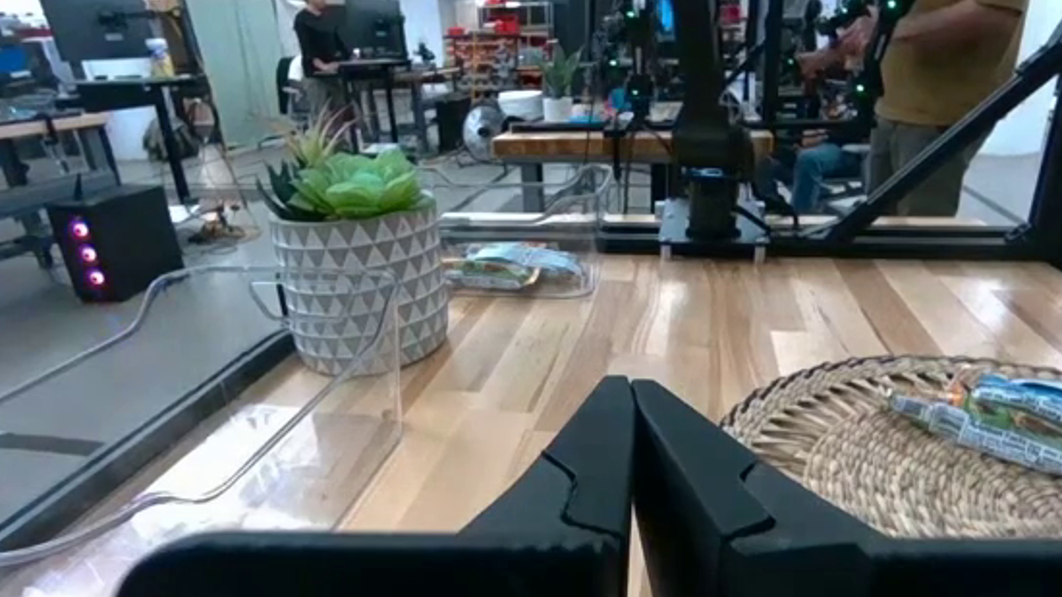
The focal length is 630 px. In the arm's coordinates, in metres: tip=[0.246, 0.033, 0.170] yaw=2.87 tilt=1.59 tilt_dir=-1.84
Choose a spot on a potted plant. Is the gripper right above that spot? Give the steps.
Potted plant: pixel (356, 219)
Going straight down, the gripper lands: below the picture
Error right in the picture ≈ -0.184 m
Error up in the picture ≈ 0.365 m
Picture right, in the arm's axes = (cos(yaw), sin(yaw)) = (cos(2.87), sin(2.87)) = (-0.963, 0.268)
Picture up, in the arm's axes = (-sin(yaw), cos(yaw)) = (-0.268, -0.963)
Move = error right × picture right + error up × picture up = -0.184 × (-0.963, 0.268) + 0.365 × (-0.268, -0.963) = (0.079, -0.401) m
New position = tip + move = (0.246, 0.033) + (0.079, -0.401) = (0.325, -0.368) m
Distance to move = √(0.079² + (-0.401)²) = 0.409 m
Lined up (within 0.02 m)? 0.409 ≥ 0.02, so no
